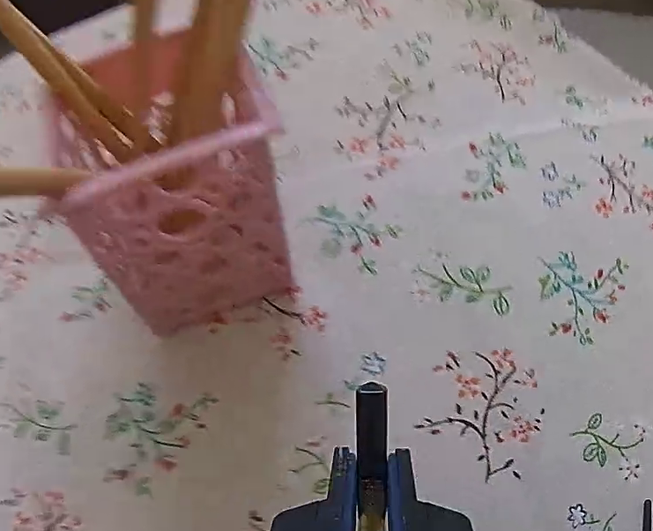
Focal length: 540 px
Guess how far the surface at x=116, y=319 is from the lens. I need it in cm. 23.1 cm
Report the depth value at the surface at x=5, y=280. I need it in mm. 244 mm
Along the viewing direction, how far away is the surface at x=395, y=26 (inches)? 12.7 in
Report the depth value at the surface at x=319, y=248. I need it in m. 0.246 m
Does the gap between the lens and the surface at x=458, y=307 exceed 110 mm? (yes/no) Yes
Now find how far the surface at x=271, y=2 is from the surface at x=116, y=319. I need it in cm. 22.8 cm
